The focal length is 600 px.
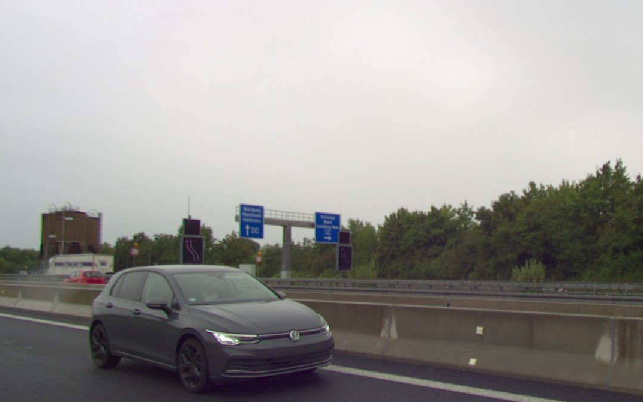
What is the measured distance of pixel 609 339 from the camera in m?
6.34

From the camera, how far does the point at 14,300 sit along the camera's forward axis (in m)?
22.6

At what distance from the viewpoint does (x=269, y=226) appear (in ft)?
220

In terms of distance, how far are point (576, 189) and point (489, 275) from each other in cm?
1326

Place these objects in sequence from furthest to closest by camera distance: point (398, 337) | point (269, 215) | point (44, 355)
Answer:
1. point (269, 215)
2. point (44, 355)
3. point (398, 337)

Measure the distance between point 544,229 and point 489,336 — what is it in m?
52.7

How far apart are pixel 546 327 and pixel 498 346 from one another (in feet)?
2.34

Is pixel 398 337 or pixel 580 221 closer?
pixel 398 337

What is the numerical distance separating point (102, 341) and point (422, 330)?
14.8ft

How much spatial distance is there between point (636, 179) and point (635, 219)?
477 cm

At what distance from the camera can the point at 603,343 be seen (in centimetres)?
639

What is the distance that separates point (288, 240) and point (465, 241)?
21.6 metres

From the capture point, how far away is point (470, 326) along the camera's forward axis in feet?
25.6

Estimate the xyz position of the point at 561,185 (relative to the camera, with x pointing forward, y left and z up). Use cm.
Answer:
(6181, -2570, 177)

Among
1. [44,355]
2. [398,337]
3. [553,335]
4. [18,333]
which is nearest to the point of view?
[553,335]

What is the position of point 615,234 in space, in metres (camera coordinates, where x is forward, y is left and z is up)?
(50.81, -26.39, -2.77)

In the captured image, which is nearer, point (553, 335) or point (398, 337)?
point (553, 335)

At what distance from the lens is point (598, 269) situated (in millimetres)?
52707

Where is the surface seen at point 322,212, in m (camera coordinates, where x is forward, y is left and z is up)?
(71.68, -0.26, -1.32)

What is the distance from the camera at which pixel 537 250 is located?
5662 centimetres

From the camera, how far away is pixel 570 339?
264 inches

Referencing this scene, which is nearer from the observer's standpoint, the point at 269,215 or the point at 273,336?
the point at 273,336

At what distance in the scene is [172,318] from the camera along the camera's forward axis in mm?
7716
